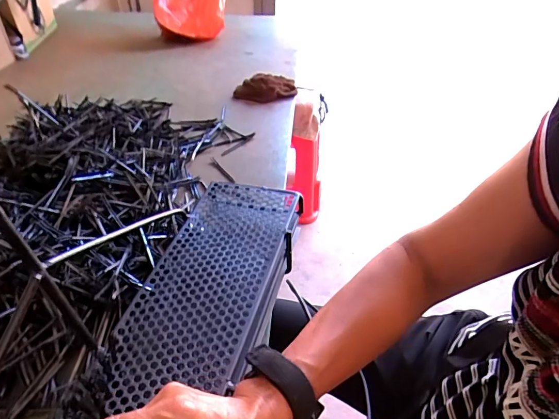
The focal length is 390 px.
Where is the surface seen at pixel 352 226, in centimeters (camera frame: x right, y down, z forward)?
(24.2, 5.7, 132.0)

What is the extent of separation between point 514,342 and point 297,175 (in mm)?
1114

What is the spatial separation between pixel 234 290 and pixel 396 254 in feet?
0.631

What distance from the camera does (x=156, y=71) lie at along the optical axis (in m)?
1.007

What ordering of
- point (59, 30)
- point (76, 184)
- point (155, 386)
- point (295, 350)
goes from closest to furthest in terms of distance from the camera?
point (295, 350), point (155, 386), point (76, 184), point (59, 30)

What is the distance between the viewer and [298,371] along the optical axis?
0.294 m

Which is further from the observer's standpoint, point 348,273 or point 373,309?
point 348,273

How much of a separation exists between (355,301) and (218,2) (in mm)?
1079

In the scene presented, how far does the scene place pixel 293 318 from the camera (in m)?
0.629

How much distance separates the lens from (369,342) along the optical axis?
0.333 meters

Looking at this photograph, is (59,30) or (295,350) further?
(59,30)

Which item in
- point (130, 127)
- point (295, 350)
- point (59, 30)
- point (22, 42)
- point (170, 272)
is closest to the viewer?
point (295, 350)

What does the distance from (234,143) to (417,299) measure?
1.825 ft

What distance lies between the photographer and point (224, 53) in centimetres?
112.6

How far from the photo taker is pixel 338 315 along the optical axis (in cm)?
33.6

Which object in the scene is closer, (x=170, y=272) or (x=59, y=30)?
(x=170, y=272)

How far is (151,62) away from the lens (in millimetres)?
1008

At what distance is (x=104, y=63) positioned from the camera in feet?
3.381

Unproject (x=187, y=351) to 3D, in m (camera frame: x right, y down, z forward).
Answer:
(-0.096, 0.147, 0.398)

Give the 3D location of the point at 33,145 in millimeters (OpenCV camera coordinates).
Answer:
(-382, -100, 591)

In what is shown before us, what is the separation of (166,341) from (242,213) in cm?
20.9

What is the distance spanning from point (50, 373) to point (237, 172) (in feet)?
1.487

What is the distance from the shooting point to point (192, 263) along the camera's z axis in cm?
48.5
